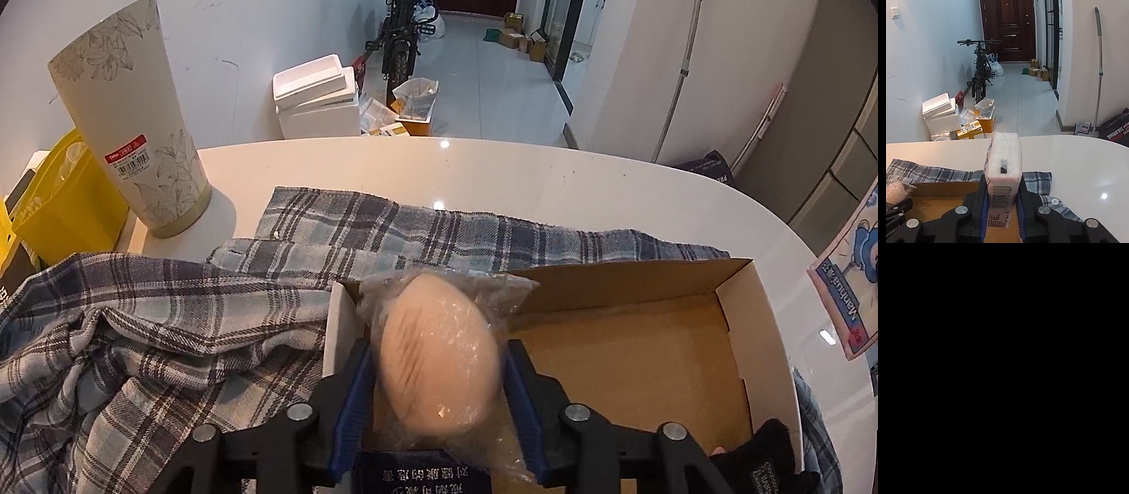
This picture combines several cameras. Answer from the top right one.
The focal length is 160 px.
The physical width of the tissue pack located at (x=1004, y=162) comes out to 19 mm.
